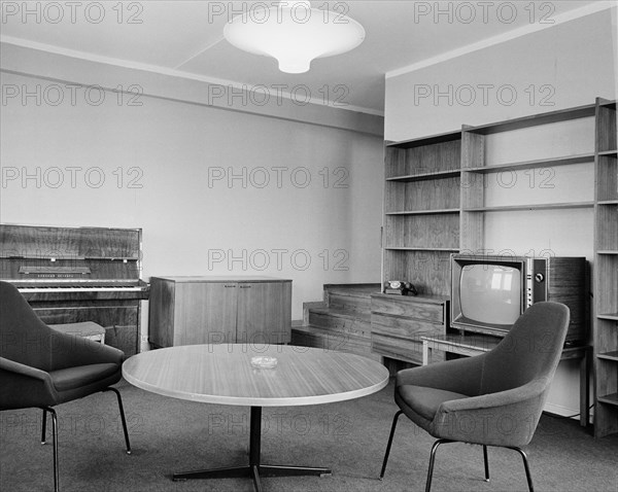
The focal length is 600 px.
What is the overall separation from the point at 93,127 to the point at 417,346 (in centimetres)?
351

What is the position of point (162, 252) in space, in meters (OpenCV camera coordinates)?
(-1.45, 0.07, 5.88)

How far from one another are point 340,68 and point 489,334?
2.86 metres

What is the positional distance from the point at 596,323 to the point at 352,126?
13.3 feet

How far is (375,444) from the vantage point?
3377 mm

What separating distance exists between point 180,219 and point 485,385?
389 cm

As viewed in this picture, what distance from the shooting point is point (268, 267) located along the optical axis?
21.6 ft

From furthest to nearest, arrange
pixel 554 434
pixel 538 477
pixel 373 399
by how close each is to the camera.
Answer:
1. pixel 373 399
2. pixel 554 434
3. pixel 538 477

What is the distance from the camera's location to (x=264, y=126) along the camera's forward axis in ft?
21.5

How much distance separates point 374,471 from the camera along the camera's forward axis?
2947mm

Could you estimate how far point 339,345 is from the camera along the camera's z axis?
577 centimetres

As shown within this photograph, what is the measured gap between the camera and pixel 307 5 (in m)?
3.03

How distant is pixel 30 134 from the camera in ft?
17.0

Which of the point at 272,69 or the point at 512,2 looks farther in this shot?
the point at 272,69

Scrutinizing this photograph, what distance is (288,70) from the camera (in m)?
3.49

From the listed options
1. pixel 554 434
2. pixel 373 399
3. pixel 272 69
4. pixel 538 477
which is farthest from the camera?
pixel 272 69

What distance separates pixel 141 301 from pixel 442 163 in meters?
3.05

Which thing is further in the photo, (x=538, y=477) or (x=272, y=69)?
(x=272, y=69)

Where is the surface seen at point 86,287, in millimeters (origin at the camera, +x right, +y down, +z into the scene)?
(-1806, 338, 4828)

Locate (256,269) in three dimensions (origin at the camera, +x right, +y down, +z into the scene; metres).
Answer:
(-0.57, 0.25, 6.50)

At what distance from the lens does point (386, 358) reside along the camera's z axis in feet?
17.3

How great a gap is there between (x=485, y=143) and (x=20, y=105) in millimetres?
3928

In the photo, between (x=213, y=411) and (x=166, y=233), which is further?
(x=166, y=233)
